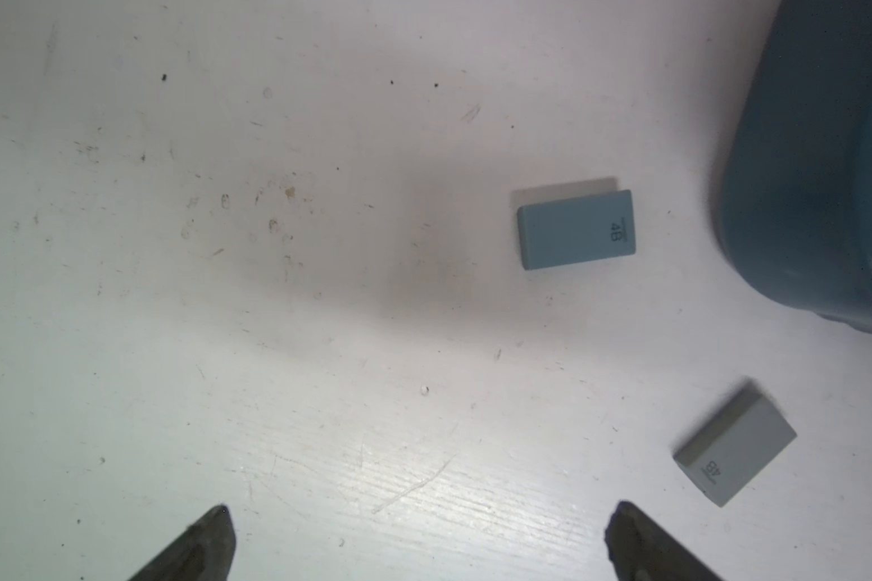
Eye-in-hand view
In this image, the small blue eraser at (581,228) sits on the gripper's right.
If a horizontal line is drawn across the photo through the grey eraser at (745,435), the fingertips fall below it.
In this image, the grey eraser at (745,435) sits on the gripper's right.
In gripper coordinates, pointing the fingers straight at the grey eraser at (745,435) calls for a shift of 14 cm to the right and 3 cm down.
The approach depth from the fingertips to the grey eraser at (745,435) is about 6 cm.
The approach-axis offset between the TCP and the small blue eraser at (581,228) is 9 cm.
